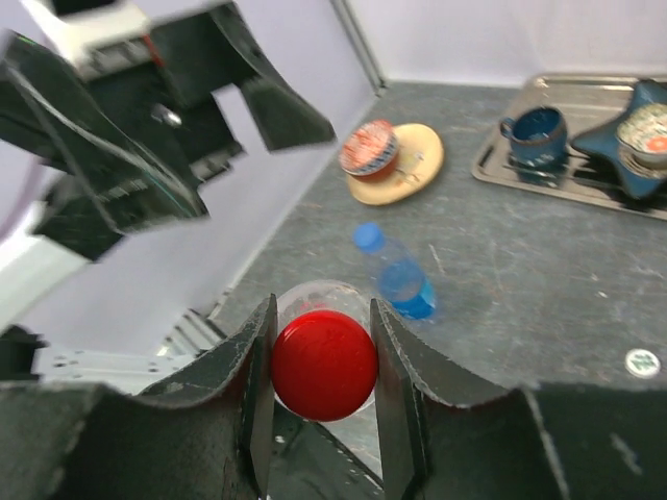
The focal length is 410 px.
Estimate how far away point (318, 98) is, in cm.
95.0
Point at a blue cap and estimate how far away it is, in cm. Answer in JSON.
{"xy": [369, 239], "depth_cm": 45.6}
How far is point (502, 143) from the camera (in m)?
0.717
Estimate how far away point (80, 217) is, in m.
0.322
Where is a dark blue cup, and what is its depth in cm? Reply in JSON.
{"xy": [536, 135], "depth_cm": 66.1}
